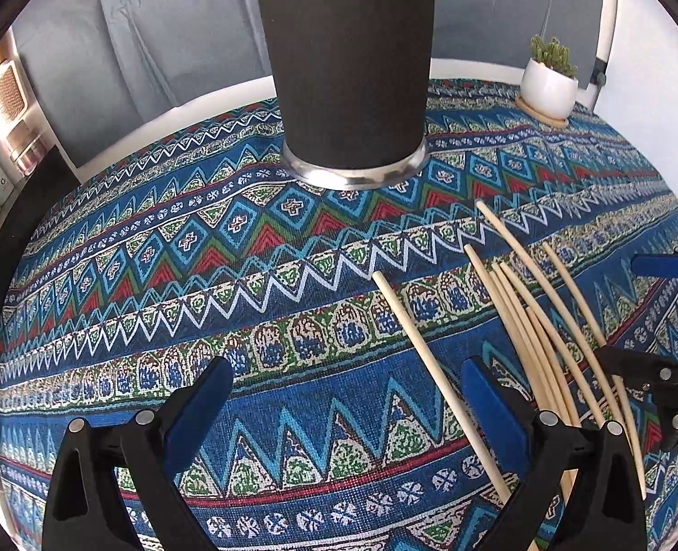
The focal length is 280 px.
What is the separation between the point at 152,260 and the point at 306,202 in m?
0.113

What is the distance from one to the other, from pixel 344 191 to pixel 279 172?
0.056 meters

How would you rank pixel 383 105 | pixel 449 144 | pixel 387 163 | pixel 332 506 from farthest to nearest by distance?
pixel 449 144, pixel 387 163, pixel 383 105, pixel 332 506

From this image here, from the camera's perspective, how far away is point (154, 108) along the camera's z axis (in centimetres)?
31.0

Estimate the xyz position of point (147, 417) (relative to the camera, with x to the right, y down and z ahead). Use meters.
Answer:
(-0.057, 0.042, 0.060)

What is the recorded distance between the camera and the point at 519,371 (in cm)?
10.8

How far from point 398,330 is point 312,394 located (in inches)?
1.91

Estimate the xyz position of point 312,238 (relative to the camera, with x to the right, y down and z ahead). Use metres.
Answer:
(-0.015, -0.021, 0.157)

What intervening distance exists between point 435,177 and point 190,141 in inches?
9.84

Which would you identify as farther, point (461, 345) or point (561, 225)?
point (561, 225)

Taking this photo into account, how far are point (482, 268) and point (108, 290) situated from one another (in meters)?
0.244

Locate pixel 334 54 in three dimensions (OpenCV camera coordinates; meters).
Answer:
(-0.003, -0.111, 0.109)

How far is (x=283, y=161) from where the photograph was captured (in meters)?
0.205

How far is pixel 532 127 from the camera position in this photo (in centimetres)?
22.0

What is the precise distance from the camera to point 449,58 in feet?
1.164

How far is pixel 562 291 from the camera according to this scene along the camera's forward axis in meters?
0.127

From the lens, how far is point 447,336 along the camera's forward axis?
4.79 inches

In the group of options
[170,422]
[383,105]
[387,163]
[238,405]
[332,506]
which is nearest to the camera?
[170,422]

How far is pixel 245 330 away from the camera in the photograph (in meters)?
0.131

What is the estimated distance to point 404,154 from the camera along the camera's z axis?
17.5 cm

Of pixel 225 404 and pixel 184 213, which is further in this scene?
pixel 184 213

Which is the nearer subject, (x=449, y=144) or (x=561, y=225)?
(x=561, y=225)

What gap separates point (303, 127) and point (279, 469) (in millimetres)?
187
